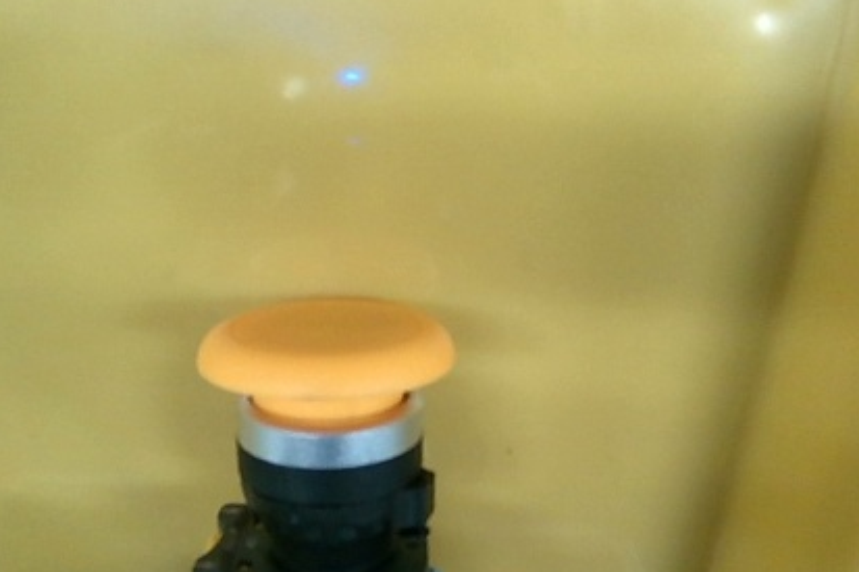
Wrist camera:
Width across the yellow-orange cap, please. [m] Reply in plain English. About 0.038 meters, judging by the image.
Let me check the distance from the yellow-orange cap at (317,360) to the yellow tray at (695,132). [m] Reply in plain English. Looks like 0.072 meters.
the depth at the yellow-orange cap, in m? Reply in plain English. Somewhere near 0.117 meters.
